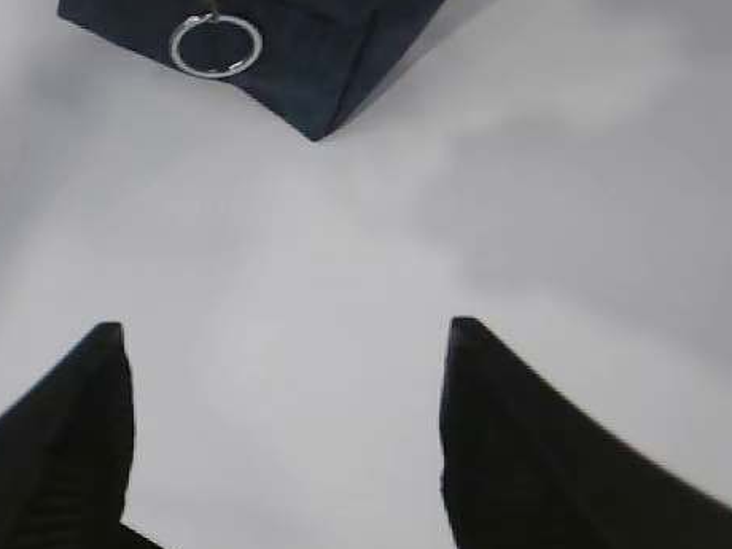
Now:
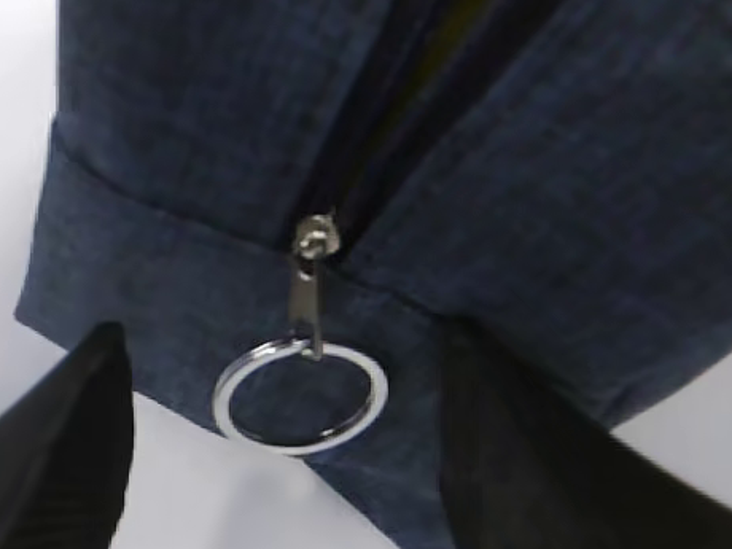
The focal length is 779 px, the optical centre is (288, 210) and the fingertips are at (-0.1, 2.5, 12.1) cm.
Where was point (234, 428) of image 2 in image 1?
[184, 64]
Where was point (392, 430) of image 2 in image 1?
[269, 60]
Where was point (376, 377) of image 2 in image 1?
[252, 31]
